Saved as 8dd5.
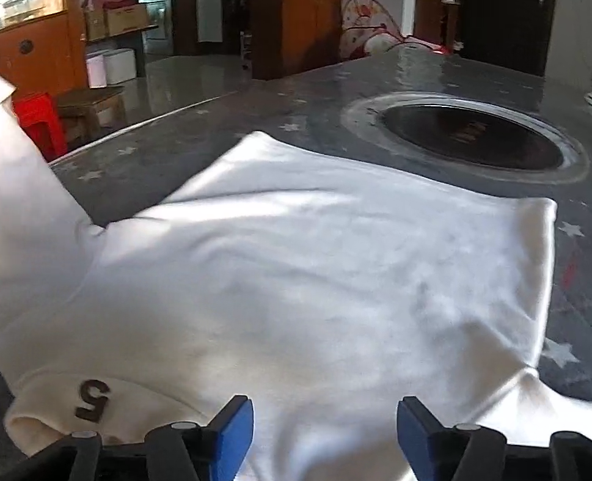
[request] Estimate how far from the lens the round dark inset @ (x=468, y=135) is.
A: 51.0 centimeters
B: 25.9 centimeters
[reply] A
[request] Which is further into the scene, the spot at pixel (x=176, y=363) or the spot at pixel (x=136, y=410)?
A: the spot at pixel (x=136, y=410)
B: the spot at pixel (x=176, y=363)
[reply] B
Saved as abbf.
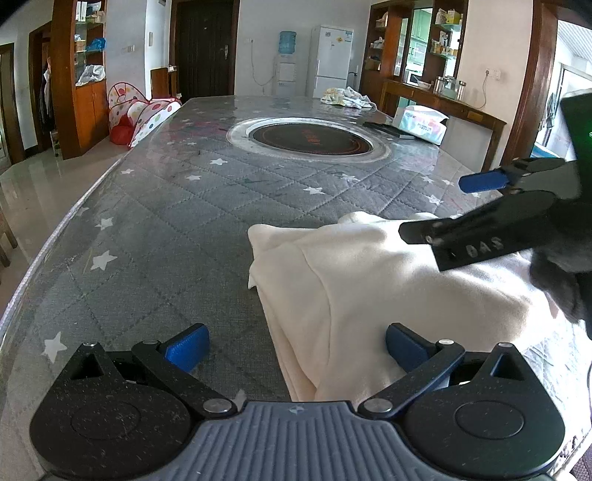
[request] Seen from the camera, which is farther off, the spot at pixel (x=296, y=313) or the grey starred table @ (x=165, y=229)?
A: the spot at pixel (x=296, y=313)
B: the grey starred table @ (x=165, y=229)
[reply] B
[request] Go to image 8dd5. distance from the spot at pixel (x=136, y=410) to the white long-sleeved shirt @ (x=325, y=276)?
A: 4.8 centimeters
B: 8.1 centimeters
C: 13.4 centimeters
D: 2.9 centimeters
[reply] C
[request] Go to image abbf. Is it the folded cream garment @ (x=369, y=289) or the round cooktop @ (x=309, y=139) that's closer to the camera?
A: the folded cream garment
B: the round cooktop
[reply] A
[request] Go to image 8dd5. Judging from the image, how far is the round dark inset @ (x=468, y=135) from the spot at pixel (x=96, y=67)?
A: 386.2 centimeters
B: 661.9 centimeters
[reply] A
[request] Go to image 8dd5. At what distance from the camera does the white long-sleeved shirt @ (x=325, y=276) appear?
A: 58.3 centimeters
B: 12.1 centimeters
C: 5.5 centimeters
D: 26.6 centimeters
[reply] D
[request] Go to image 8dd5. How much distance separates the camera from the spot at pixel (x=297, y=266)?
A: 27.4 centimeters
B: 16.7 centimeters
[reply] A
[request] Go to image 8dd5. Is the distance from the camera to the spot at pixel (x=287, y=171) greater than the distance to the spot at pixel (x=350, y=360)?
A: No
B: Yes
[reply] B
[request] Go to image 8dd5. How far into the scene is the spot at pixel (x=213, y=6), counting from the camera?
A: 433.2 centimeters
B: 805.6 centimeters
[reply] A
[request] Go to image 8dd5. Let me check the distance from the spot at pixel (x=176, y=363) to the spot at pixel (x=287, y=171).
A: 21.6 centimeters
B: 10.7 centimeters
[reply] A
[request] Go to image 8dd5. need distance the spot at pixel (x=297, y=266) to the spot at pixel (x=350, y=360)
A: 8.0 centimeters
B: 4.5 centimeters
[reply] A
